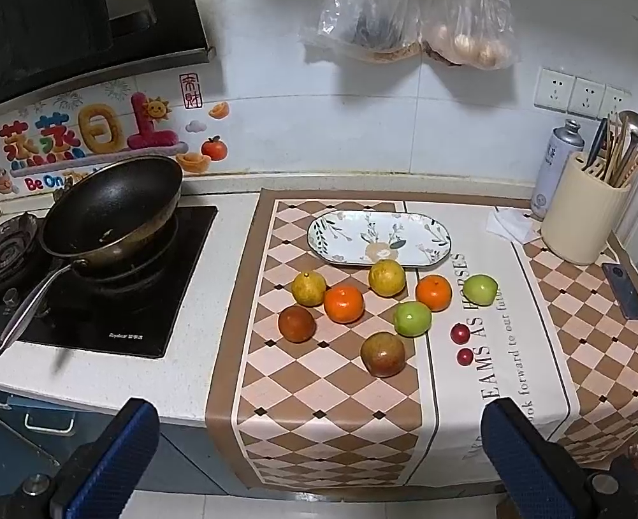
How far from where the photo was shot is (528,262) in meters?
0.72

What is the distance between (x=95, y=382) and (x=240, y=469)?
298mm

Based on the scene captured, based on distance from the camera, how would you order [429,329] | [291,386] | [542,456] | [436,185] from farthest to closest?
[436,185]
[429,329]
[291,386]
[542,456]

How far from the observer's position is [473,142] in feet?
2.63

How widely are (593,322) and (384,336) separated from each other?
434 millimetres

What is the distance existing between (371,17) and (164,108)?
0.49 meters

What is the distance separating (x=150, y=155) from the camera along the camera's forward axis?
2.539 ft

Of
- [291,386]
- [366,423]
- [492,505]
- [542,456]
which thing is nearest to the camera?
[542,456]

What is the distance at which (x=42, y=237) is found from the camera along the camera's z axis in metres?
0.60

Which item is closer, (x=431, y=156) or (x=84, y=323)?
(x=84, y=323)

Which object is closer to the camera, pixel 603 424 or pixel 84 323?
pixel 603 424

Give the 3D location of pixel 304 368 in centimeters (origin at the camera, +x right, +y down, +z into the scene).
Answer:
(-2.2, 16.3, 56.9)

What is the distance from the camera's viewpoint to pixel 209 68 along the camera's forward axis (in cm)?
71.3

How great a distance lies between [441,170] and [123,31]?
739 mm

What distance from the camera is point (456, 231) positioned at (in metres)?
0.79

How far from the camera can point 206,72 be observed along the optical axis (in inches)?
28.27

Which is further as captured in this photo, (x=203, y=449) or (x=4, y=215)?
(x=4, y=215)

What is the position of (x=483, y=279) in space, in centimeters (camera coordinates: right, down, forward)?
(28.3, 3.2, 63.1)

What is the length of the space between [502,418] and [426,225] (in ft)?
2.33

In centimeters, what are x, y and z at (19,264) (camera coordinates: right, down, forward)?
(-70.9, -0.2, 72.8)

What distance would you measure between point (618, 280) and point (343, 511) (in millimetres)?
1012

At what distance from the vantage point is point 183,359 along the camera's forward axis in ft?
1.92

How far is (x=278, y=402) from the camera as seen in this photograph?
1.735ft
